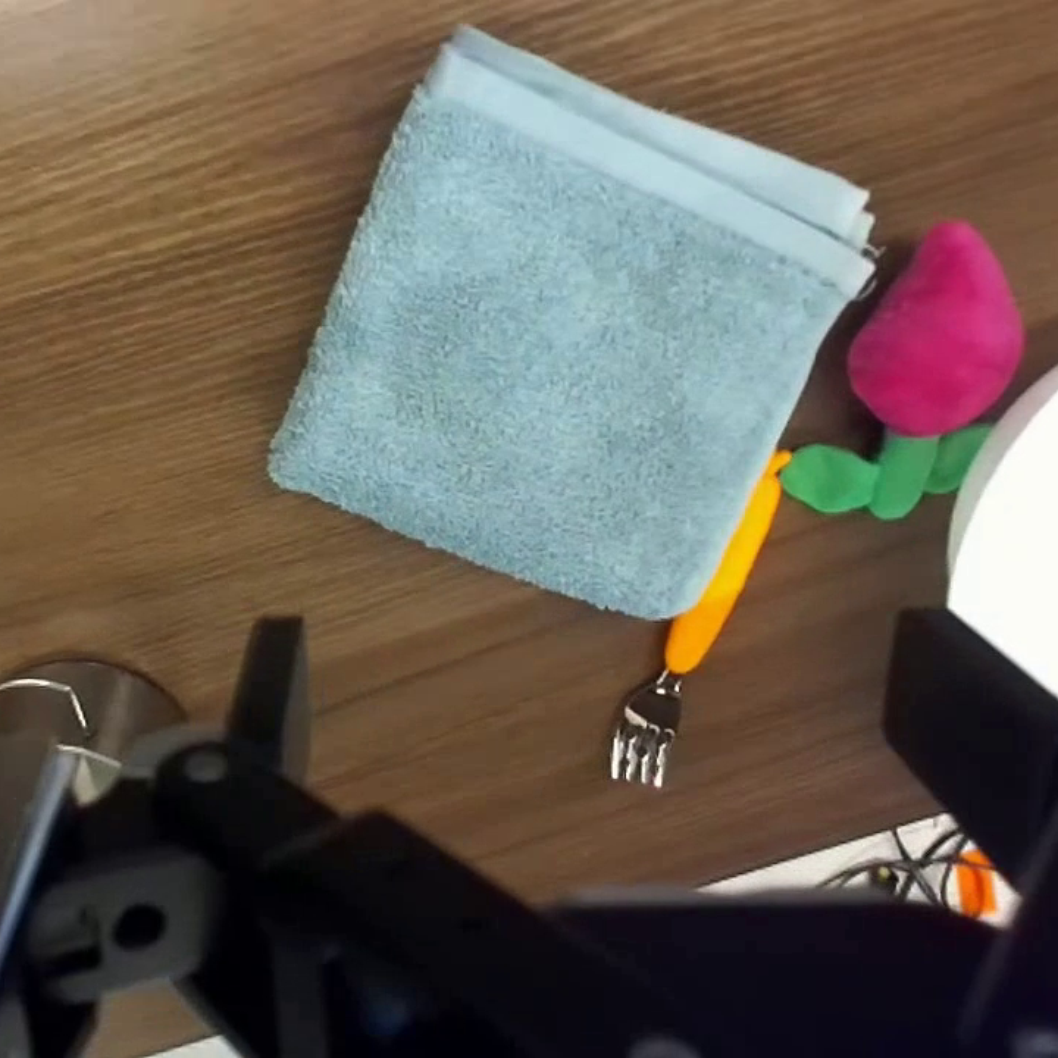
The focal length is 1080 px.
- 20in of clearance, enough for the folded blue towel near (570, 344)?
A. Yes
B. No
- A. Yes
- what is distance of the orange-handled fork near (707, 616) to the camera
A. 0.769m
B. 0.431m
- B. 0.431m
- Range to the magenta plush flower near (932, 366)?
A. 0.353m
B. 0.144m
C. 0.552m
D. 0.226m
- A. 0.353m
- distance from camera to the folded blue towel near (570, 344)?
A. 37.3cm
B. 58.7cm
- A. 37.3cm
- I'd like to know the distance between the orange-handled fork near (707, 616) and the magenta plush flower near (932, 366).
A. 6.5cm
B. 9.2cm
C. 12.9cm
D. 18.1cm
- C. 12.9cm
